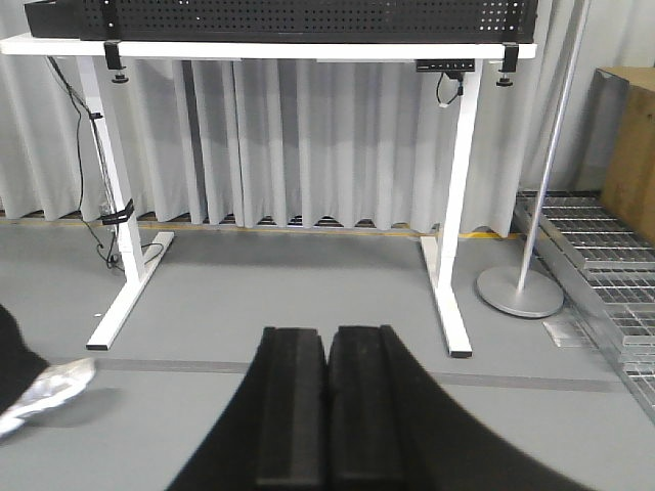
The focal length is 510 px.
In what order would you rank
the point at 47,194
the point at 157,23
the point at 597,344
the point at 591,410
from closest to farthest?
the point at 157,23 → the point at 591,410 → the point at 597,344 → the point at 47,194

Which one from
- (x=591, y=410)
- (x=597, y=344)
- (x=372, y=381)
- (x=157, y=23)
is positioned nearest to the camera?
(x=372, y=381)

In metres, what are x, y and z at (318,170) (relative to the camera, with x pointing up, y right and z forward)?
(0.237, -0.034, 2.024)

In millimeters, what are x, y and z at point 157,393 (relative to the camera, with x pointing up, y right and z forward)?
(-426, -441, 1318)

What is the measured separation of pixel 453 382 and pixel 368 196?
0.913 meters

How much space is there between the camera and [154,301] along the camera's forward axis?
1.690m

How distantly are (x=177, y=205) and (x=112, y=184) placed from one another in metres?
0.605

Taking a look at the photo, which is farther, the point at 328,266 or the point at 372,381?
the point at 328,266

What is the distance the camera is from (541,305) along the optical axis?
5.385 ft

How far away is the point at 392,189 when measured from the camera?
205.1cm

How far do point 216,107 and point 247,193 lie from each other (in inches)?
13.81

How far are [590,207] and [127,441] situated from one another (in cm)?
173.7

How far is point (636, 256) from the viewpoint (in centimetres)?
162.3

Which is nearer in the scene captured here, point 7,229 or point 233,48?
point 233,48

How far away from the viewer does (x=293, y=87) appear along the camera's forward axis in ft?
6.107

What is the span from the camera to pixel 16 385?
1.116m

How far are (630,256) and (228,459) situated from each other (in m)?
1.836

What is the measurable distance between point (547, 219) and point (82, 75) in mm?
1579

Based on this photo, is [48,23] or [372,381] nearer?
[372,381]

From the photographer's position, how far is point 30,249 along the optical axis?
1.986 metres

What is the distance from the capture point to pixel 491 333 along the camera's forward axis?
5.100ft

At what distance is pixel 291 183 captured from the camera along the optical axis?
206.0 cm

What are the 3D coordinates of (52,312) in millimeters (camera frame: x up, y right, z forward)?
(-268, -880, 1634)
